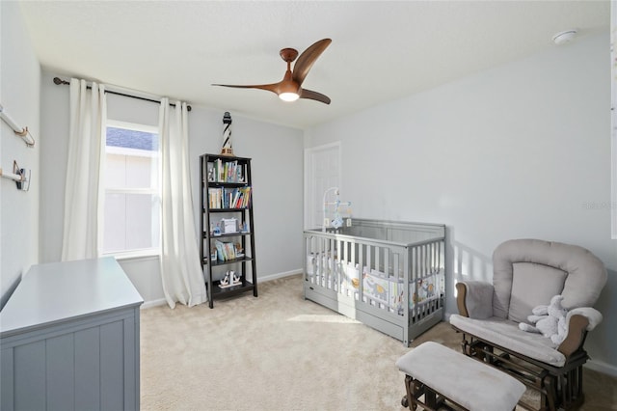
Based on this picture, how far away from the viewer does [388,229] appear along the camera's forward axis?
3.38 meters

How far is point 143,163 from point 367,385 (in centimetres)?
324

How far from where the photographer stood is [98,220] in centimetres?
279

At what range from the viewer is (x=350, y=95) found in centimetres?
319

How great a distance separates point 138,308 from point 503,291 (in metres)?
2.46

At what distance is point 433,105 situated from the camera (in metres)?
2.96

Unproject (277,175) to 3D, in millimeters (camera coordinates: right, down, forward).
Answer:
(-494, -479, 4320)

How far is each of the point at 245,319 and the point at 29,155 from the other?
2240 millimetres

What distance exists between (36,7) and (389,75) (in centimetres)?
267

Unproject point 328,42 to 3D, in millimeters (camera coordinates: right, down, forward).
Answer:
(115, -944, 1593)

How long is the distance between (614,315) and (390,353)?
5.18ft

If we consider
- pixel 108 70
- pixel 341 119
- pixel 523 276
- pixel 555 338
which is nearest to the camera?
pixel 555 338

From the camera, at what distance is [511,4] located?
66.2 inches

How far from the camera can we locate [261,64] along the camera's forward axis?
2424mm

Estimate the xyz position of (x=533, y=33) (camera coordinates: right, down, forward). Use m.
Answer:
(1.62, -1.24, 1.97)

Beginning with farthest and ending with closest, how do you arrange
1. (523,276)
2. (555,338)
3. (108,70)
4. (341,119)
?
1. (341,119)
2. (108,70)
3. (523,276)
4. (555,338)

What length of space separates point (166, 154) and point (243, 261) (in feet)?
5.41

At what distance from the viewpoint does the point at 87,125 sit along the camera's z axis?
9.00 ft

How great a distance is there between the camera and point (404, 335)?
235cm

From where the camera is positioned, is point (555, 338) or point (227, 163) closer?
point (555, 338)

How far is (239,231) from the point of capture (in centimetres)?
364

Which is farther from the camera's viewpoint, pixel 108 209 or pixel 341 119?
pixel 341 119
